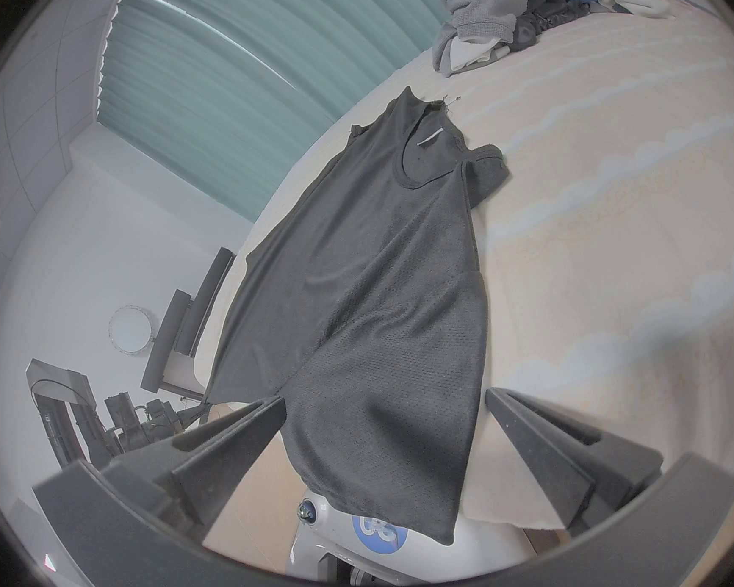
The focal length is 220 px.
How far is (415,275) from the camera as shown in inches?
5.05

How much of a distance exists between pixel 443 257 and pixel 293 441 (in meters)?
0.17

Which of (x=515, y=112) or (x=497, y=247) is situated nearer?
(x=497, y=247)

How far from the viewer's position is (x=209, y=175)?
185.5 cm

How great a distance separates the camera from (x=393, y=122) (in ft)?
0.89

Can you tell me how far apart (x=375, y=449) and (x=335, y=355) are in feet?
0.23

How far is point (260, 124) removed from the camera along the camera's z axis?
4.606ft

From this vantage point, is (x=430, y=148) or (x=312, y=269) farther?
(x=312, y=269)

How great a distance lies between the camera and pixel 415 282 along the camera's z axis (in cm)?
12.6

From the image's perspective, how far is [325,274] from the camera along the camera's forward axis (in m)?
0.22

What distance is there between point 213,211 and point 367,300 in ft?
9.21

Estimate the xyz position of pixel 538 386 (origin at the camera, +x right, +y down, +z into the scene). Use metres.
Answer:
(0.062, 0.034, 0.063)

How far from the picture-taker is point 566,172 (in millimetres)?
82

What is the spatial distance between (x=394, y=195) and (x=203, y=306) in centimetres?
242.4

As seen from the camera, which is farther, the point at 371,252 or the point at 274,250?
the point at 274,250

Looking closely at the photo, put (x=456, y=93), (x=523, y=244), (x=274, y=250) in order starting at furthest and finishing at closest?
(x=274, y=250), (x=456, y=93), (x=523, y=244)

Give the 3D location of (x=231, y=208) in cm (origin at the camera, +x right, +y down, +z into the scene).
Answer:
(-164.4, -100.5, 230.5)

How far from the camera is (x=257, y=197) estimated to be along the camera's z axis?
213.7 centimetres

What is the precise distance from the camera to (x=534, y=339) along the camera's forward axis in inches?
2.77

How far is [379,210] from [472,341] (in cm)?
14.8

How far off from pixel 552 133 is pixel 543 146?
0.02 meters

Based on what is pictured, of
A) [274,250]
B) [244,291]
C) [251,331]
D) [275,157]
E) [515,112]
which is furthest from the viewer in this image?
[275,157]

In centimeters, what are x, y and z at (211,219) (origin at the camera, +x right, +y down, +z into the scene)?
(-176.9, -82.6, 212.0)
